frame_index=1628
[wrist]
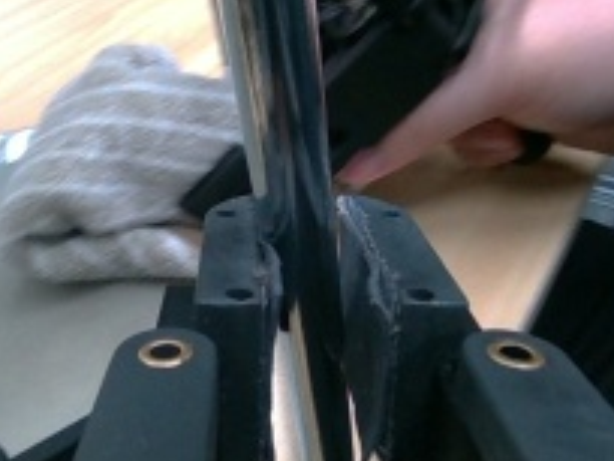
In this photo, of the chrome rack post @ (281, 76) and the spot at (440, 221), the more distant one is the spot at (440, 221).
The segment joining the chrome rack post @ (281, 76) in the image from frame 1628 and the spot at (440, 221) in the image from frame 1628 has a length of 8.3 in.
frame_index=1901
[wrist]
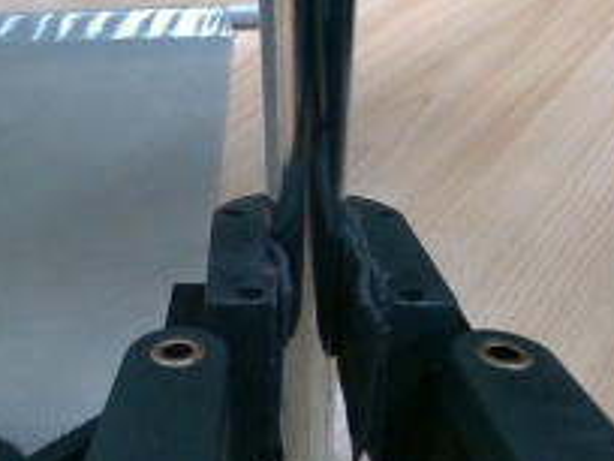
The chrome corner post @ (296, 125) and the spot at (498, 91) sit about 9.1 in from each other.
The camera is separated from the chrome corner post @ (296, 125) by 3.2 in.
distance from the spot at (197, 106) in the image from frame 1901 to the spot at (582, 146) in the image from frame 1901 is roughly 6.1 in
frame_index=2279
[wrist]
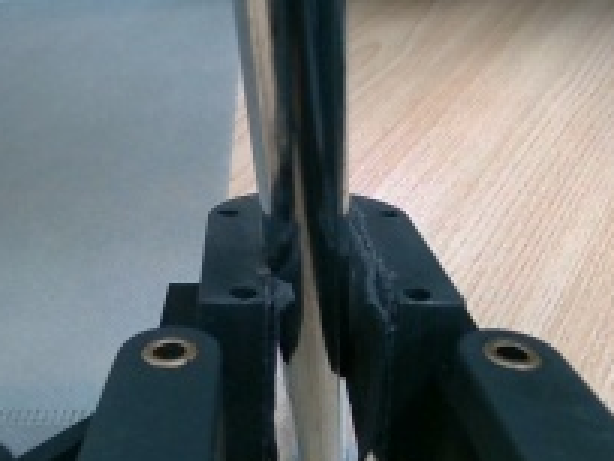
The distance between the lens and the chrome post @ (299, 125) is 2.9 in.
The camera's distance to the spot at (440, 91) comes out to 9.6 in.
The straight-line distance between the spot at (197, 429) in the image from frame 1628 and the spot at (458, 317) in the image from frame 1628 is 1.4 in.
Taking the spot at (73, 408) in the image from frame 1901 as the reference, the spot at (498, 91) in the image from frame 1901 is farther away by 5.1 in.
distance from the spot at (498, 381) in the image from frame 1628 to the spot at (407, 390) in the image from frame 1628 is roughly 0.6 in
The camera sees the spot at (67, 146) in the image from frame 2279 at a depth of 9.0 in.
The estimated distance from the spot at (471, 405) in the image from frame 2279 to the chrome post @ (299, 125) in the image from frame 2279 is 1.4 in.
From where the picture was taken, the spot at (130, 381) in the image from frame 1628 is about 2.6 in away.
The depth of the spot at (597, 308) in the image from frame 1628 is 11.6 in.
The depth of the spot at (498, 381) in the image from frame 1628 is 2.8 in.
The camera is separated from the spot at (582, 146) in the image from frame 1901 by 10.3 in.
